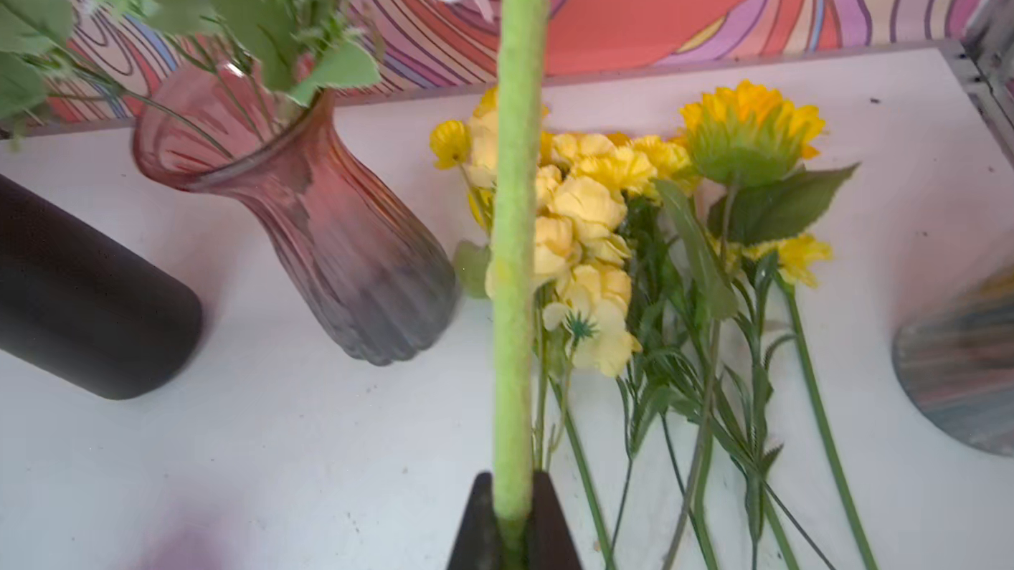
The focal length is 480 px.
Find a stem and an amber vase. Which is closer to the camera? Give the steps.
Stem: pixel (800, 338), depth ~ 32.3 cm
Amber vase: pixel (269, 173), depth ~ 22.2 cm
Depths: 22.2 < 32.3
Closer: amber vase
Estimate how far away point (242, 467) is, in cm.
35.4
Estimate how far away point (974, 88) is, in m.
0.43
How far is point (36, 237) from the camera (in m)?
0.33
